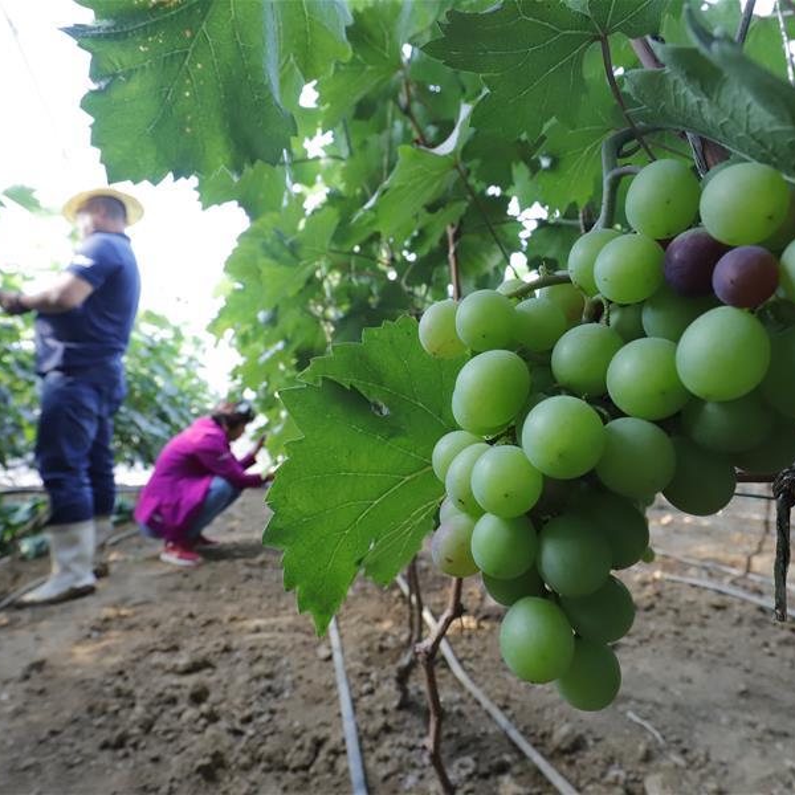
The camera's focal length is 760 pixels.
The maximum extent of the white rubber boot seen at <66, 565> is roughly 0.37 meters.
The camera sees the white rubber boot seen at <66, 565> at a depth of 3.01 meters.
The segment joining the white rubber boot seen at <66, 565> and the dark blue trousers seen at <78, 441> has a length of 0.49 meters.
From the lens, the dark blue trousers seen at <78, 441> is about 3.09 meters away.
